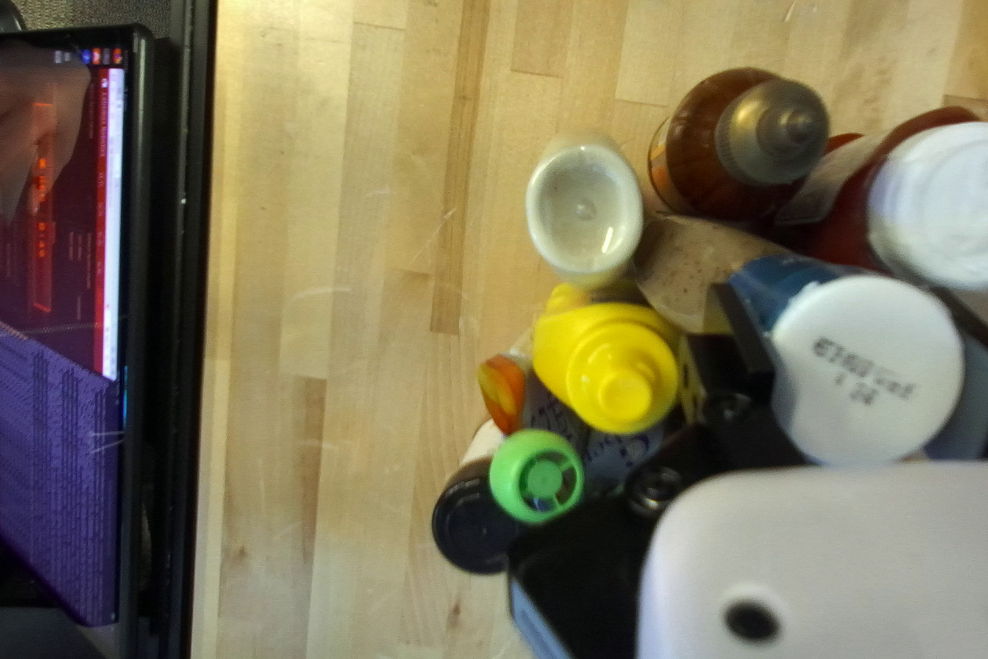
How wide is the white-capped container at (583, 198) from the gripper's point of view (metres)? Leave out the unit.
Answer: 0.039
Please determine how far apart the white-capped container at (583, 198) and the bottle at (738, 145) are. (in metres) Leave out the unit.
Answer: 0.052
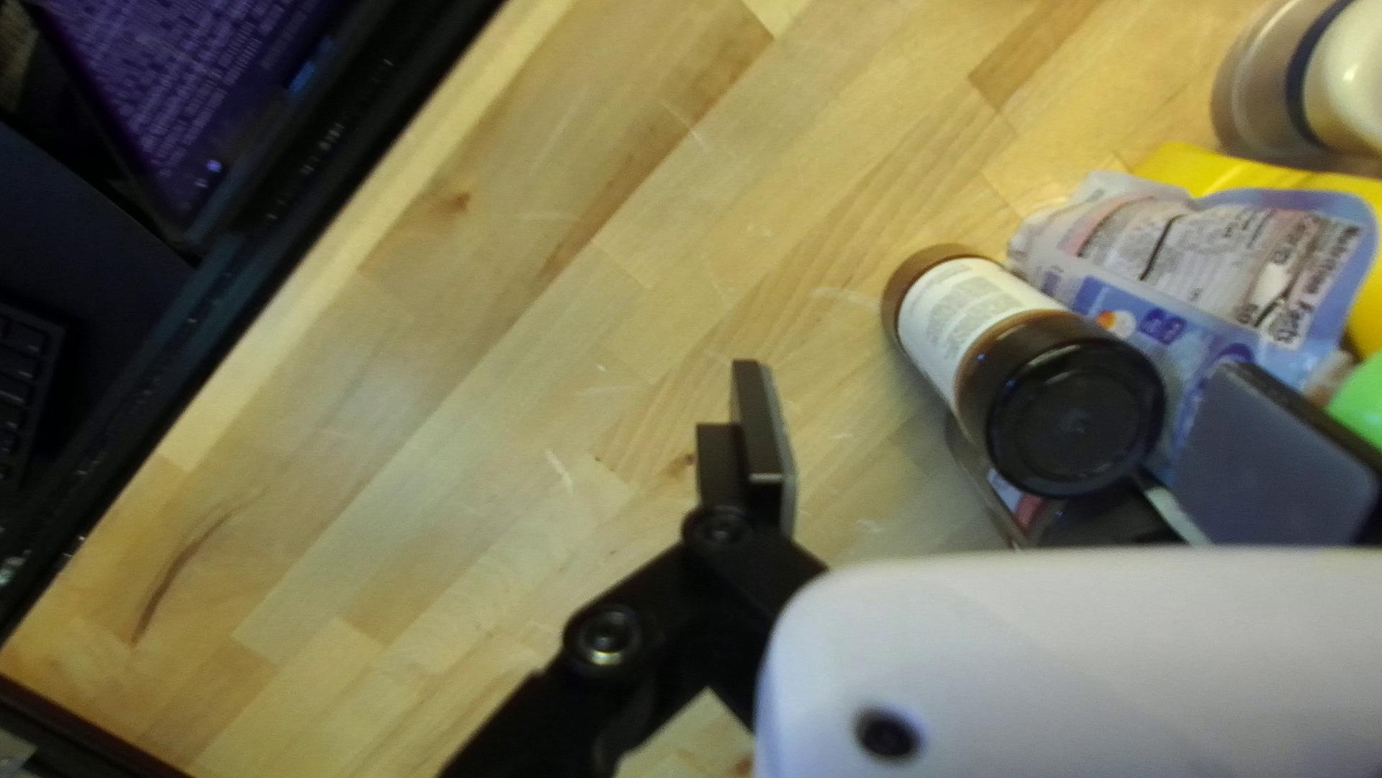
How wide is the bottle at (1053, 392) from the gripper's point of view (metres)? Leave out the unit.
Answer: 0.044
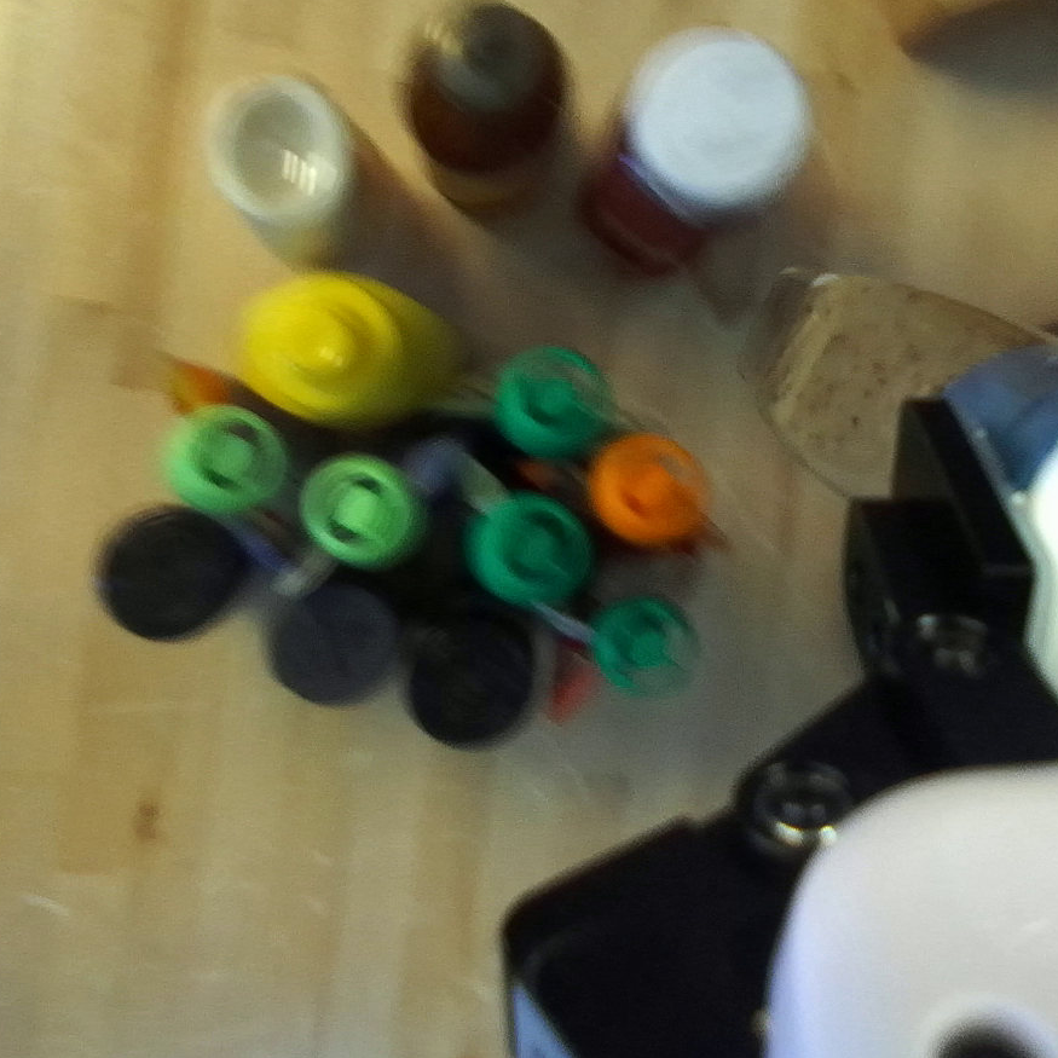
How wide is the orange cap at (647, 483) from the gripper's point of view (metres)? Leave out the unit.
Answer: 0.035
